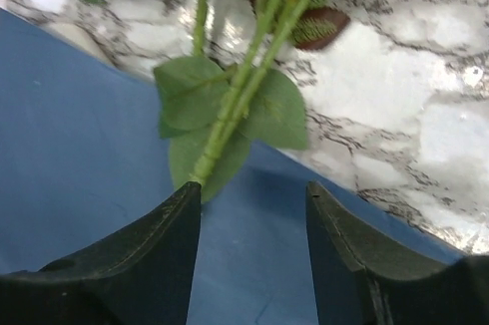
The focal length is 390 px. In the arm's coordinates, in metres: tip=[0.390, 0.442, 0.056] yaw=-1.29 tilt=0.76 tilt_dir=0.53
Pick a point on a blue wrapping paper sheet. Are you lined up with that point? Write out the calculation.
Blue wrapping paper sheet: at (69, 160)
Spot straight below the gripper: (271, 172)
Error right in the image ≈ -0.105 m
Error up in the image ≈ 0.003 m
Image right, in the arm's axes = (cos(yaw), sin(yaw)) = (cos(-1.29), sin(-1.29)) = (0.277, -0.961)
Image up, in the arm's axes = (-sin(yaw), cos(yaw)) = (0.961, 0.277)
Move = error right · image right + error up · image up = -0.105 · (0.277, -0.961) + 0.003 · (0.961, 0.277) = (-0.026, 0.102) m
Goal = tip + move = (0.390, 0.442) + (-0.026, 0.102) = (0.364, 0.544) m
Length of the move = √((-0.026)² + 0.102²) = 0.105 m
Lined up (within 0.02 m)? 0.105 ≥ 0.02, so no
